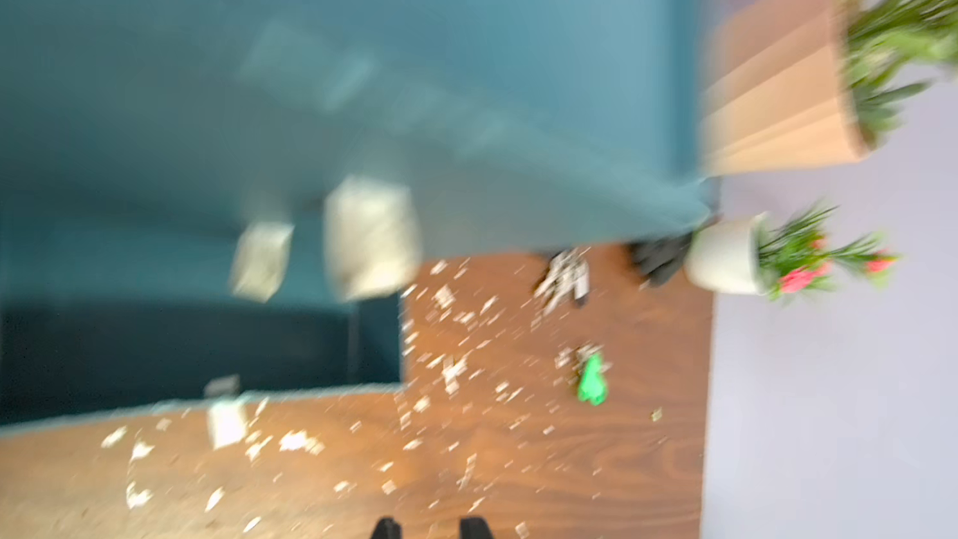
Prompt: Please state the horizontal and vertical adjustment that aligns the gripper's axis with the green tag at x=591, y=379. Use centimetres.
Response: Right by 18.2 centimetres and down by 22.0 centimetres

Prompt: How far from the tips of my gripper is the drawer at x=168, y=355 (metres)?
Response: 0.203 metres

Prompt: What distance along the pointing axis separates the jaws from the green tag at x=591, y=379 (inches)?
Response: 12.5 inches

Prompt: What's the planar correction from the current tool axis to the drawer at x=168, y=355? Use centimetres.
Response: Left by 14.2 centimetres and down by 5.5 centimetres

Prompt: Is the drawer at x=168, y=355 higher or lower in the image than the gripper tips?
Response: Higher

